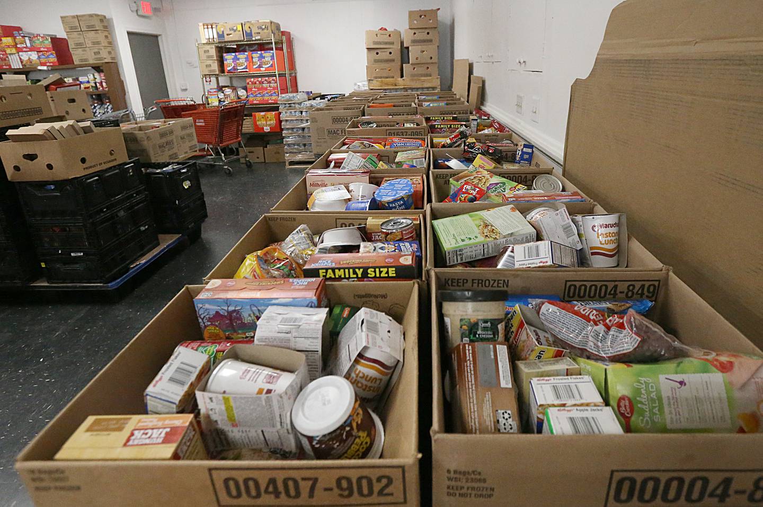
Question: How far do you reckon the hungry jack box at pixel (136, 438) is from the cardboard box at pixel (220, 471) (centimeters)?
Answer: about 10.7 centimetres

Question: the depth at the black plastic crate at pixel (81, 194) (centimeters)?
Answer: about 174.1 centimetres

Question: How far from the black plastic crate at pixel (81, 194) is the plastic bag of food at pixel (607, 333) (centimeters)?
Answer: about 172.9 centimetres

